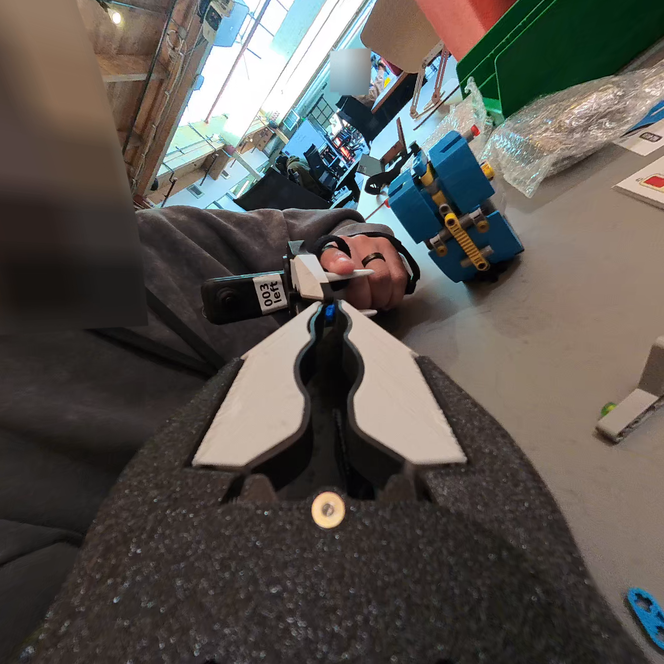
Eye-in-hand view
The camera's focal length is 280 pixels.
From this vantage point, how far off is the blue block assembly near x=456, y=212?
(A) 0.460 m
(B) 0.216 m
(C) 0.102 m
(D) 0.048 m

(B)

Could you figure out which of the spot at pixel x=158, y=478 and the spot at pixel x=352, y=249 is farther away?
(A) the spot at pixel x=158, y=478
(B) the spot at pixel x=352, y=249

(B)

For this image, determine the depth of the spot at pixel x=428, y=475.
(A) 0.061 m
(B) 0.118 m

(A)

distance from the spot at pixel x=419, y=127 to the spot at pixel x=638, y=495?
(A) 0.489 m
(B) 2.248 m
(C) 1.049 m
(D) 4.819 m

(C)

